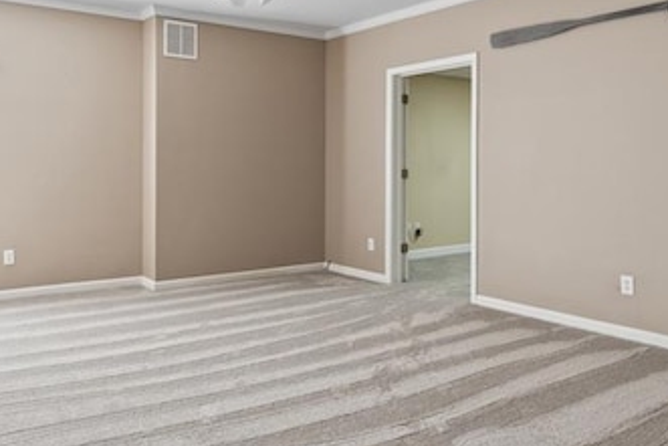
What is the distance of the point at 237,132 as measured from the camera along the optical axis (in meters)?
5.91

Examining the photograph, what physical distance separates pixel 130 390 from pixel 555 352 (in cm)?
248

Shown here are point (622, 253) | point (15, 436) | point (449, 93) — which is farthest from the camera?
point (449, 93)

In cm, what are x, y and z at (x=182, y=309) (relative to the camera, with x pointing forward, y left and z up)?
(479, 118, -66)

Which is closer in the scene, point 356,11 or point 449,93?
point 356,11

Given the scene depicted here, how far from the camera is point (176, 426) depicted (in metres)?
2.73

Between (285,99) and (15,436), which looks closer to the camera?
(15,436)

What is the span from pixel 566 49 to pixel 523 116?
54cm

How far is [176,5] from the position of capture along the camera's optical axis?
5236mm

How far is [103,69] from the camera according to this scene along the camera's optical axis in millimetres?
5264

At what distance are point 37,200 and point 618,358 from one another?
433 centimetres

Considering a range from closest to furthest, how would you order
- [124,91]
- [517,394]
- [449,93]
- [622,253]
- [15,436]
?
[15,436] < [517,394] < [622,253] < [124,91] < [449,93]

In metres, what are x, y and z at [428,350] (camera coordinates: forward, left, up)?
(3.96, -0.55, -0.76)

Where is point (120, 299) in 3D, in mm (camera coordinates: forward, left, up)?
(5053, 1766, -627)

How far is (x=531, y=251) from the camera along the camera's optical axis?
4.85 metres

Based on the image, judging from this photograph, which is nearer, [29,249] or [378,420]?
[378,420]

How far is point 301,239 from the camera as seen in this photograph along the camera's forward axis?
6486 mm

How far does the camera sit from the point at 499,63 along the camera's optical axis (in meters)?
4.93

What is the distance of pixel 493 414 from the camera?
3.00 meters

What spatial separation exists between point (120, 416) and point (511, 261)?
10.5ft

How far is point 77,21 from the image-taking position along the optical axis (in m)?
5.10

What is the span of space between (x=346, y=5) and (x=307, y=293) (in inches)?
99.2

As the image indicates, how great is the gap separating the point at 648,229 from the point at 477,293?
1403 mm
